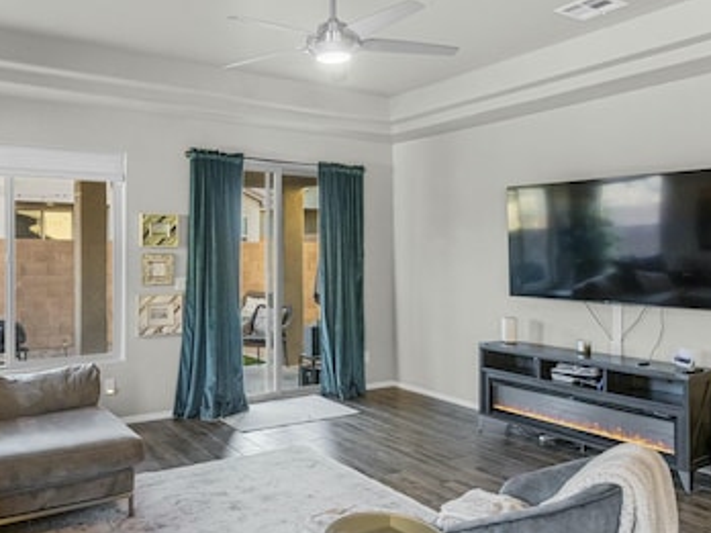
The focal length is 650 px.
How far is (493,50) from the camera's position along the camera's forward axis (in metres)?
4.92

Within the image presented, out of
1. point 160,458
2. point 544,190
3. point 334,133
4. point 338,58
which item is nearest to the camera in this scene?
point 338,58

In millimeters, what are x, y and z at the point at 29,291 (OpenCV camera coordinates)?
(-2621, 197, 4970)

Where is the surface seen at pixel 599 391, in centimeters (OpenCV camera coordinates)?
(166, 86, 468)

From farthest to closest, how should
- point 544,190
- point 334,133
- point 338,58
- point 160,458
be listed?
point 334,133
point 544,190
point 160,458
point 338,58

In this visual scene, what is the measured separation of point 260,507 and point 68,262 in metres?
2.76

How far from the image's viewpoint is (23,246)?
4921 mm

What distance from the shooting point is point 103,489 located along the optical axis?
133 inches

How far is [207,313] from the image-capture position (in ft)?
18.2

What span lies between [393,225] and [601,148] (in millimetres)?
2392

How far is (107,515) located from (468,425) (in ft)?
10.1

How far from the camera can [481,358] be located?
5.42 metres

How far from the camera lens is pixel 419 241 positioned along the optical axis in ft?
21.9

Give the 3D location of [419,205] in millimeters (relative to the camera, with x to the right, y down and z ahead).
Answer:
(631, -624, 6644)

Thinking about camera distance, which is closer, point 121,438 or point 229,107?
point 121,438

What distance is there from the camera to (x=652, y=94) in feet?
15.8

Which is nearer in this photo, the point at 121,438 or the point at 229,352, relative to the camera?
the point at 121,438

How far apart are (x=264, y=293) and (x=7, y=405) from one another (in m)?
3.02

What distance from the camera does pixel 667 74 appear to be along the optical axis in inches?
178

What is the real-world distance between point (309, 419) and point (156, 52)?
3.23m

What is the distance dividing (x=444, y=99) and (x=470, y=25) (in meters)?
1.35

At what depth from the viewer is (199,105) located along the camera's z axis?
5.31m

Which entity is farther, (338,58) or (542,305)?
(542,305)
